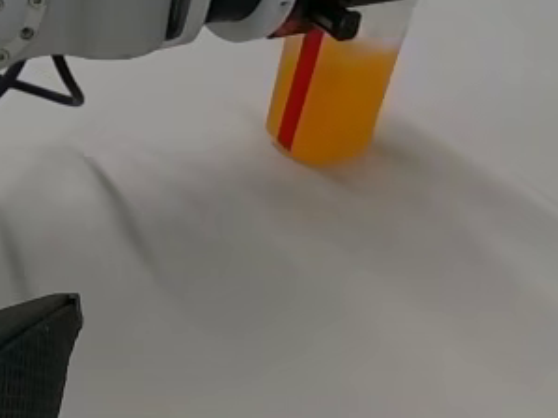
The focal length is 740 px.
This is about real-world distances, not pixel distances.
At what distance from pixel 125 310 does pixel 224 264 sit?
0.053m

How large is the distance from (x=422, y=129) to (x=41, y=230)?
0.790 feet

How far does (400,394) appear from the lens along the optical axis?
280 mm

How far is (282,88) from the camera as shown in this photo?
0.396 m

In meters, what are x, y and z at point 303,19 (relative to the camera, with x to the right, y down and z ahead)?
(0.011, -0.083, 0.328)

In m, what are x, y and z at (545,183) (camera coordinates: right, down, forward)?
(0.152, -0.014, 0.424)

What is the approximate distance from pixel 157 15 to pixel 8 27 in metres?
0.055

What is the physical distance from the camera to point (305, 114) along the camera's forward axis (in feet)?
1.284

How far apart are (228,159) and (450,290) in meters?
0.145

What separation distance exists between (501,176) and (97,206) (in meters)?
0.226

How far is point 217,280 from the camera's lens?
0.326m

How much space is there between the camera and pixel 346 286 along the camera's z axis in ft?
1.090

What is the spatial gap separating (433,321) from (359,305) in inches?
1.28

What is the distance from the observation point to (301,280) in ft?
1.088

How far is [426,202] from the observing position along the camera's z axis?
396 millimetres

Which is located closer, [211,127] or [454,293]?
[454,293]

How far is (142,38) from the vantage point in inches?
10.80

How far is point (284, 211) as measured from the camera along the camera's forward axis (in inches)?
14.83

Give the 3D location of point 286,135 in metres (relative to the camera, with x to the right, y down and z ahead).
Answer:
(0.004, -0.040, 0.403)
